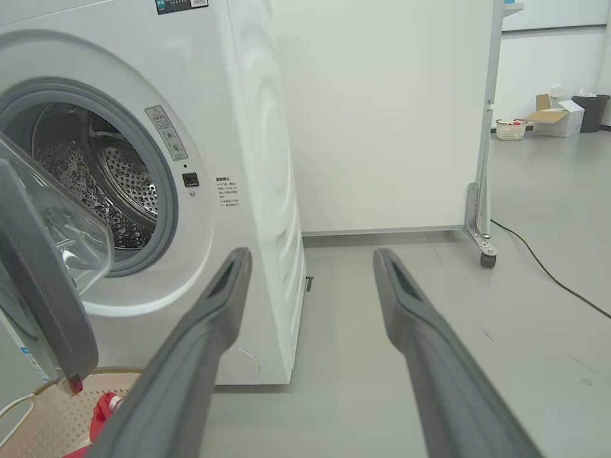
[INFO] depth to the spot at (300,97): 1064 millimeters.
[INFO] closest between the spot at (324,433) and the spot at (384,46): The spot at (324,433).
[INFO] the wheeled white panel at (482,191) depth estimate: 1113 millimeters.
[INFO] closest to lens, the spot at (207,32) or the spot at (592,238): The spot at (207,32).
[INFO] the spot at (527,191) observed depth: 1597 millimeters.
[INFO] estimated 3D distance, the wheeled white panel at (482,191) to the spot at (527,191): 701 millimeters.
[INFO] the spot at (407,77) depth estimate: 1015 millimeters.
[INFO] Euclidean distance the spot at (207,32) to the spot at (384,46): 756 millimeters.
